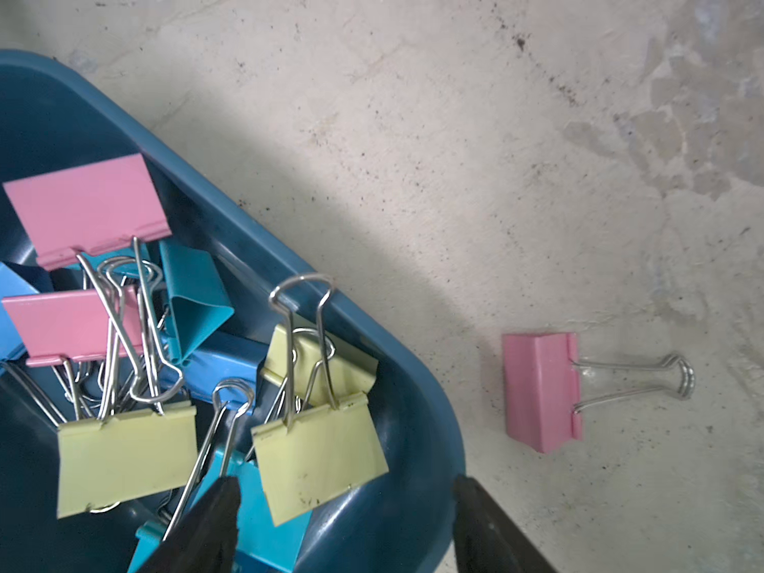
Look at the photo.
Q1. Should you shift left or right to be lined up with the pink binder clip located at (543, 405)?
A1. Right

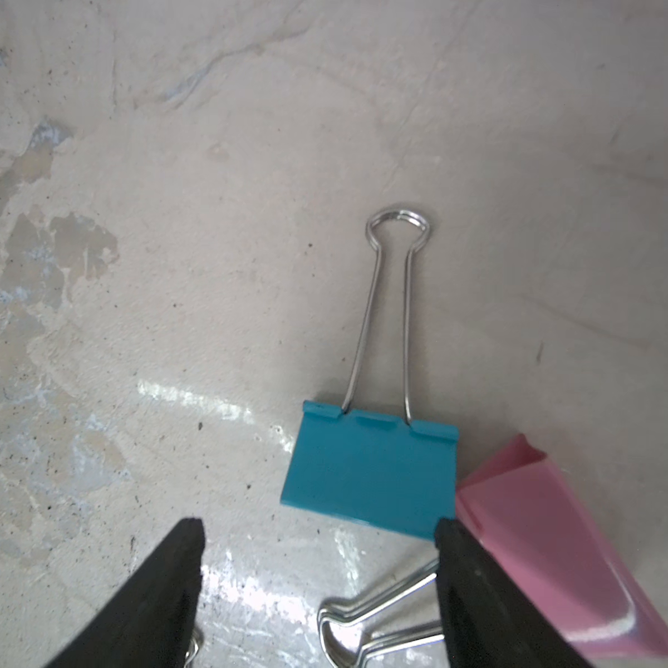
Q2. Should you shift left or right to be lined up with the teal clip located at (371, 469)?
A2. Right

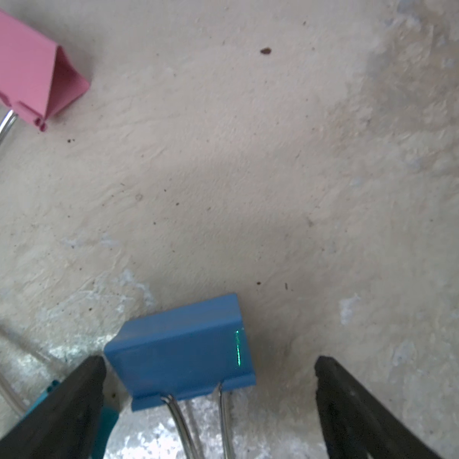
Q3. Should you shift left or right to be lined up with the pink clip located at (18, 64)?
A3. Left

